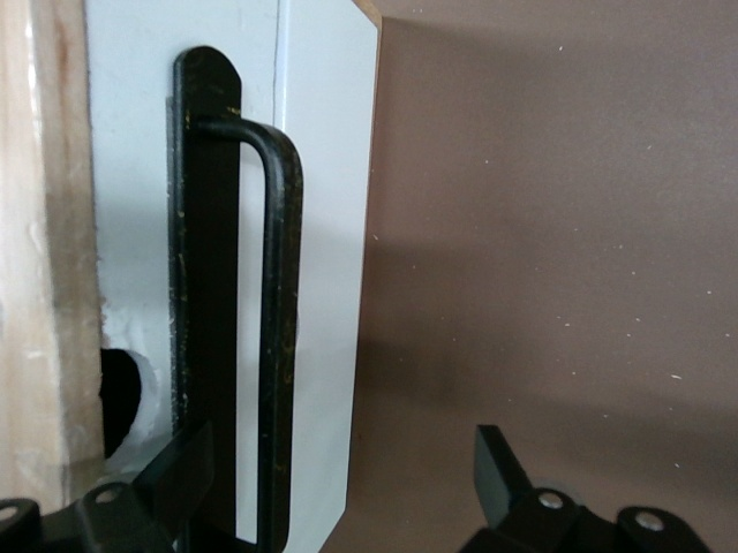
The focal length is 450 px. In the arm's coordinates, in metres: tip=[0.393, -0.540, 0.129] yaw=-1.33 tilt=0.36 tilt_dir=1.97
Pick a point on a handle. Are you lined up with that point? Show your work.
Handle: at (277, 324)
Where the gripper would land: (430, 345)
Gap right in the image ≈ -0.013 m
Gap up in the image ≈ 0.052 m
Image right, in the arm's axes = (cos(yaw), sin(yaw)) = (cos(-1.33), sin(-1.33)) = (0.238, -0.971)
Image up, in the arm's axes = (-sin(yaw), cos(yaw)) = (0.971, 0.238)
Move = gap right × image right + gap up × image up = -0.013 × (0.238, -0.971) + 0.052 × (0.971, 0.238) = (0.047, 0.025) m
Goal = tip + move = (0.393, -0.540) + (0.047, 0.025) = (0.440, -0.515) m
Length of the move = √(0.047² + 0.025²) = 0.053 m
Lined up (within 0.02 m)? 0.053 ≥ 0.02, so no
